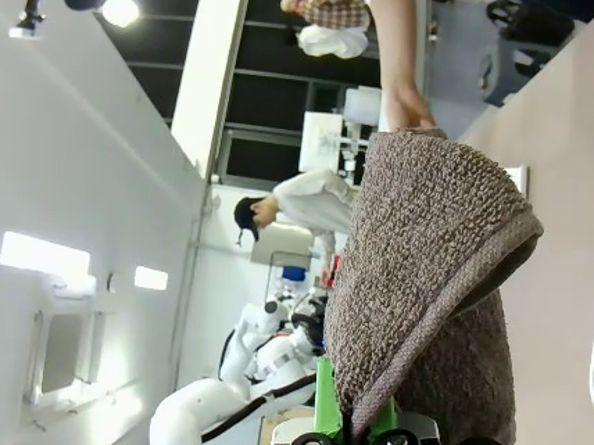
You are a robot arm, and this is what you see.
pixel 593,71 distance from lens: 0.5 m.
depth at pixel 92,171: 3.2 m.
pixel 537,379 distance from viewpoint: 0.6 m.
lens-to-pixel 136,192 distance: 4.1 m.
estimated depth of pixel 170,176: 5.0 m.
